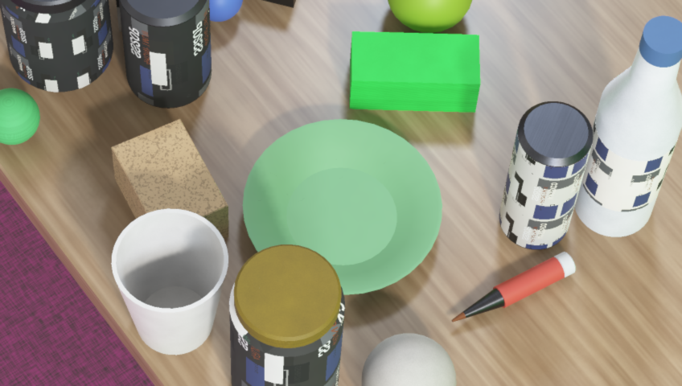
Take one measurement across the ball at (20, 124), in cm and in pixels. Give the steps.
Physical span ≈ 4.0 cm
Opposite edges: (20, 90), (20, 143)
Span in the image = 143 - 90 = 53 px
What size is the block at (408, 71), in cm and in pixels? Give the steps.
Physical span ≈ 9.9 cm
Opposite edges: (349, 70), (480, 73)
Span in the image = √((480 - 349)² + (73 - 70)²) = 131 px
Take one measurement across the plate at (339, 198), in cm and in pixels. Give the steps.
Physical span ≈ 14.7 cm
Opposite edges: (258, 158), (432, 245)
Span in the image = √((432 - 258)² + (245 - 158)²) = 195 px
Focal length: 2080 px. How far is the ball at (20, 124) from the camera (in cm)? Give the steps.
Depth = focal length × physical span / span in the image = 2080 × 4.0 / 53 = 157.0 cm
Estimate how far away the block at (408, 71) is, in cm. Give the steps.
Depth = focal length × physical span / span in the image = 2080 × 9.9 / 131 = 157.2 cm
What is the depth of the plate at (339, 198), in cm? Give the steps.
Depth = focal length × physical span / span in the image = 2080 × 14.7 / 195 = 156.8 cm
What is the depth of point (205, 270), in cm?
149.1
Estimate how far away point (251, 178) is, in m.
1.552
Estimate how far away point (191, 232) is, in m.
1.467
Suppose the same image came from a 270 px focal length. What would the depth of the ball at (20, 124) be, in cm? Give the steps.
Depth = focal length × physical span / span in the image = 270 × 4.0 / 53 = 20.4 cm
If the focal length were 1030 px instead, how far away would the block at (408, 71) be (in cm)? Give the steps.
Depth = focal length × physical span / span in the image = 1030 × 9.9 / 131 = 77.8 cm
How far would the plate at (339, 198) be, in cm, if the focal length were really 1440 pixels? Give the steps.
Depth = focal length × physical span / span in the image = 1440 × 14.7 / 195 = 108.6 cm
